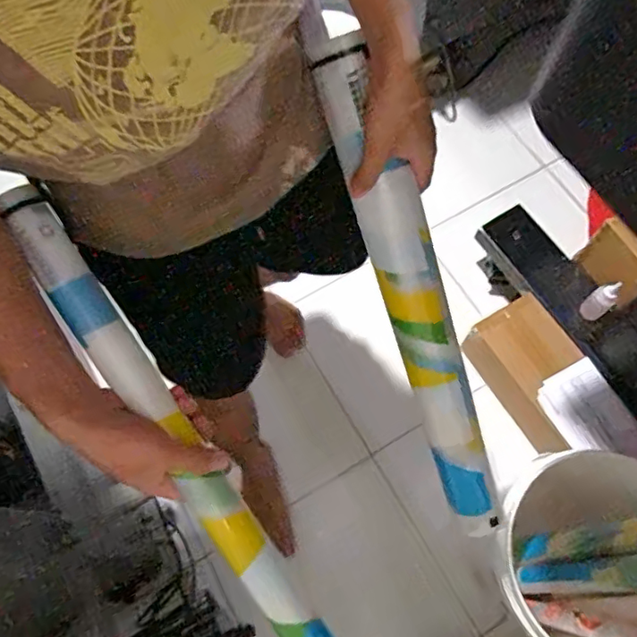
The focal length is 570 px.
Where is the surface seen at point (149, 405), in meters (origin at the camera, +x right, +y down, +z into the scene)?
(-0.147, 0.076, 0.493)

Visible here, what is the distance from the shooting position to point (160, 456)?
18.66 inches

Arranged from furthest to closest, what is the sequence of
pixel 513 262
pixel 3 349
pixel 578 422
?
pixel 513 262 → pixel 578 422 → pixel 3 349

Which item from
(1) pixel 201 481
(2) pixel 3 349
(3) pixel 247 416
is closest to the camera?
(2) pixel 3 349

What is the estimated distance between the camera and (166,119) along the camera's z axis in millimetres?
372

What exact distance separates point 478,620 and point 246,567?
29.74 inches

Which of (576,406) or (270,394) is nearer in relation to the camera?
(576,406)

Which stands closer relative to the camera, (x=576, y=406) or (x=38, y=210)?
(x=38, y=210)

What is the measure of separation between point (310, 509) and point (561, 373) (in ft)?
1.946

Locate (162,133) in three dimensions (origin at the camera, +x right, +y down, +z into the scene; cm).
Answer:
(-10.5, -12.4, 38.1)

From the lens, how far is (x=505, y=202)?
4.249ft

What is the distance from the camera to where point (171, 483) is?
502mm

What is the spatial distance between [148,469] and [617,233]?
97.2cm

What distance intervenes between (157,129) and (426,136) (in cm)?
27.4

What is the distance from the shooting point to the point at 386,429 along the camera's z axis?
4.075 ft

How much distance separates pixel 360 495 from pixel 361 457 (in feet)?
0.258

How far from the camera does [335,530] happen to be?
3.948ft

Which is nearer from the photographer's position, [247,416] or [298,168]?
[298,168]

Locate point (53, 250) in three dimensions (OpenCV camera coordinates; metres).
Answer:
(-0.220, -0.056, 0.470)

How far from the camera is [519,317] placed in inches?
46.19

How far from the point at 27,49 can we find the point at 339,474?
1096mm

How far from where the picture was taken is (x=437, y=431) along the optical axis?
0.668 metres

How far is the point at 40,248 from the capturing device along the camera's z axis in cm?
46.4
